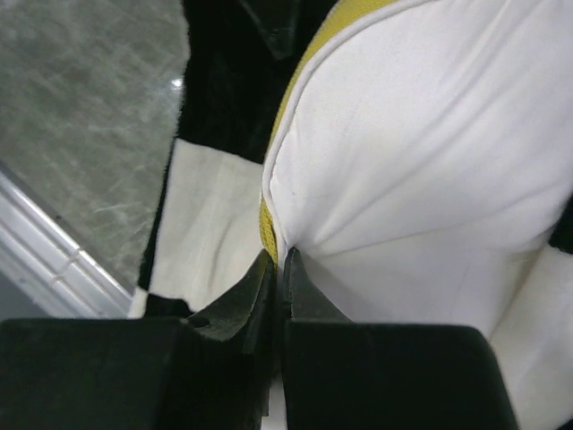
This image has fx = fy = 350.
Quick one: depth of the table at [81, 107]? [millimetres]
I'd say 297 millimetres.
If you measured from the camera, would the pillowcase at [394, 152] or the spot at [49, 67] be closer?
The pillowcase at [394, 152], it seems.
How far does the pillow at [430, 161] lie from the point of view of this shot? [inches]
Roughly 6.7 inches from the viewpoint.
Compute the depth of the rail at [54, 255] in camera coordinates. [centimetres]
Maybe 34.4 centimetres.
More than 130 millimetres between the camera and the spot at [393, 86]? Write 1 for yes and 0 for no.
1
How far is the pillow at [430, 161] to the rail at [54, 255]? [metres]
Roughly 0.355 metres in a straight line.
